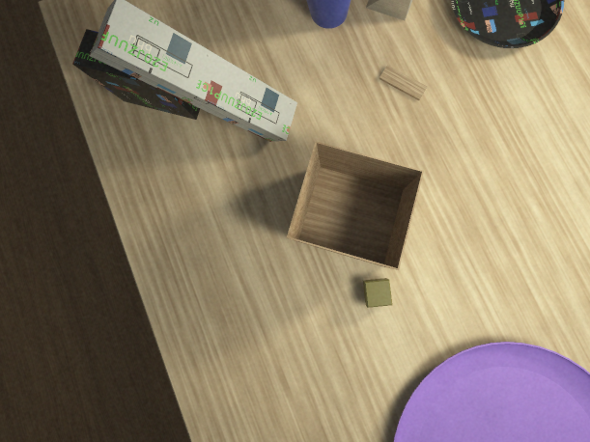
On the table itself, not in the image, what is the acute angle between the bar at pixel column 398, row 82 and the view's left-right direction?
Roughly 32 deg.
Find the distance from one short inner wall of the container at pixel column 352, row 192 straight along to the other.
Roughly 109 millimetres.
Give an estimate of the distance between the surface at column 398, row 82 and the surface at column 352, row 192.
Roughly 158 millimetres.
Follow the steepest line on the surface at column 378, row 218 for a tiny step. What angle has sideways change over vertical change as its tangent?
Roughly 90 deg.
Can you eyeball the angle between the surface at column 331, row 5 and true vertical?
Roughly 7 deg.
